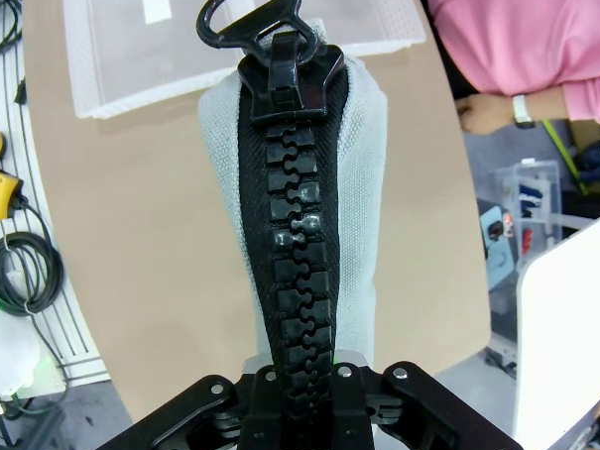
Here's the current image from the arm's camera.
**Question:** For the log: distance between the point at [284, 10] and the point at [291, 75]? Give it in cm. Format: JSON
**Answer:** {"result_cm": 2.8}

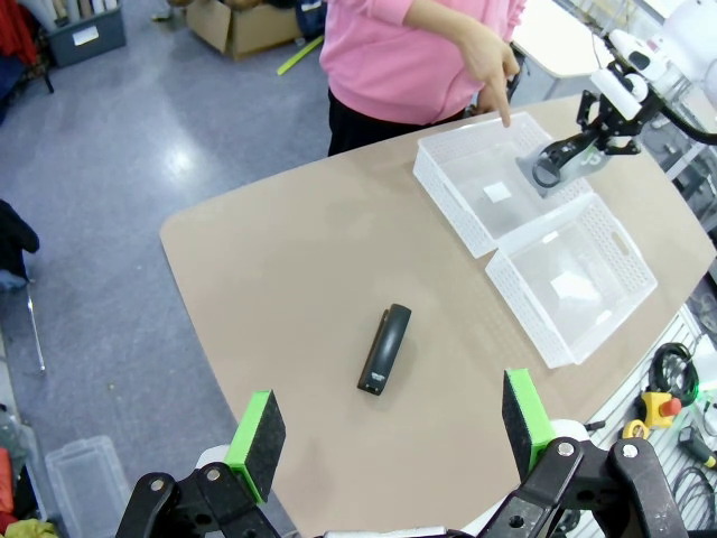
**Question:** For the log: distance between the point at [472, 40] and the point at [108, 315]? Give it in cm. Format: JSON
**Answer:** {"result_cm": 148.8}

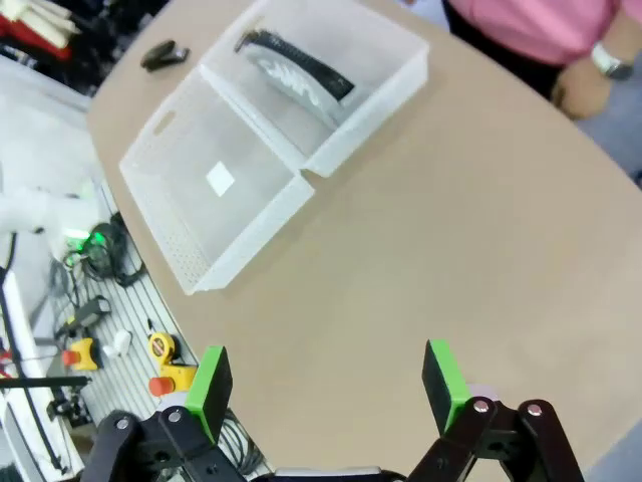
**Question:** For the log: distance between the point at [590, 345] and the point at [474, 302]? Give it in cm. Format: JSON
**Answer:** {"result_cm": 15.1}

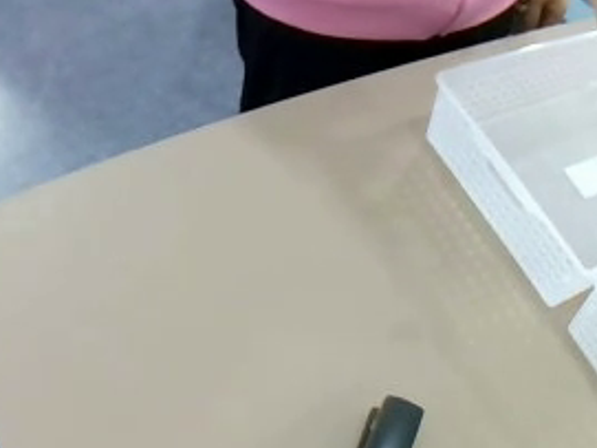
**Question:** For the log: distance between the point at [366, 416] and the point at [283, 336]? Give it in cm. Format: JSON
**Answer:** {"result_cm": 8.5}

